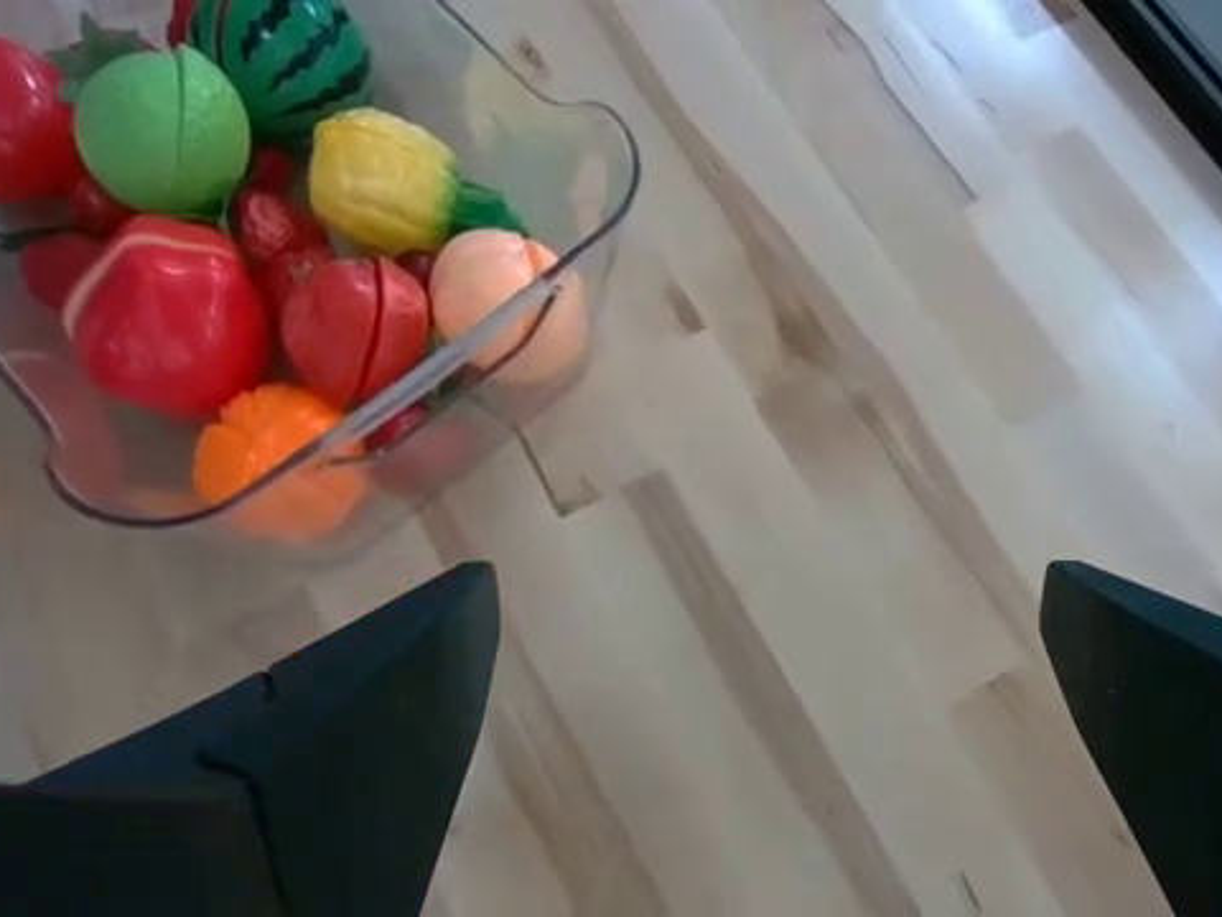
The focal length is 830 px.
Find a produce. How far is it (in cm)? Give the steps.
Pixel: (164, 309)
Endpoints: (112, 240), (225, 403)
Size in pixels = sqrt((225 - 112)^2 + (403 - 240)^2) = 198 px
True size ≈ 5.9 cm
Depth = focal length * true size / size in pixels = 830 * 5.9 / 198 = 24.7 cm
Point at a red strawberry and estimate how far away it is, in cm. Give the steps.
Pixel: (54, 255)
Endpoints: (32, 293), (74, 233)
Size in pixels = sqrt((74 - 32)^2 + (293 - 233)^2) = 73 px
True size ≈ 2.5 cm
Depth = focal length * true size / size in pixels = 830 * 2.5 / 73 = 28.4 cm
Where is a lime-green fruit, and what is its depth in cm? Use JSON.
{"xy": [164, 126], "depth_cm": 26.2}
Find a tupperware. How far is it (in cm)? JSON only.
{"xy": [548, 151], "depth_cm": 35.7}
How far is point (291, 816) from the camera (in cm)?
6.0
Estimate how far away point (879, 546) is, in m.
0.317
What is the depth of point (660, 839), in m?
0.272
